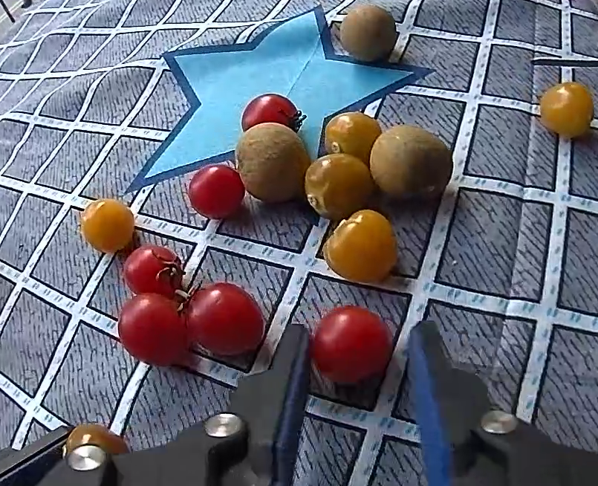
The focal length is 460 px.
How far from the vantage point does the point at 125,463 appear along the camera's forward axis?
0.077 m

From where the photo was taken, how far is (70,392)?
0.470ft

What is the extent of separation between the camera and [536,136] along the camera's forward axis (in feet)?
0.500

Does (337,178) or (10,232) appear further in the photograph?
(10,232)

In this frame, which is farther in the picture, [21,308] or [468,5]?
[468,5]

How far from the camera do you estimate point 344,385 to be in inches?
4.95

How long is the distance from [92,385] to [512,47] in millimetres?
221

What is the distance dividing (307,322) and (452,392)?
57 mm

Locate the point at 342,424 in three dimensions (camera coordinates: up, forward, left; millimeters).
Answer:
(-51, 120, -11)

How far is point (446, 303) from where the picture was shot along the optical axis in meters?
0.130

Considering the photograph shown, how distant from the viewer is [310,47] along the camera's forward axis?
205 mm

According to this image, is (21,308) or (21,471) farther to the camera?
(21,308)

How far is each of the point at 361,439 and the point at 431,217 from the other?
0.074 meters

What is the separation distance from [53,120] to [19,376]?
0.146 meters

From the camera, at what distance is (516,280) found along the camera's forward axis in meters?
0.128

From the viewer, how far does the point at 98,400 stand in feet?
0.460

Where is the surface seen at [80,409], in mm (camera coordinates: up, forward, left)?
(-58, 140, 78)
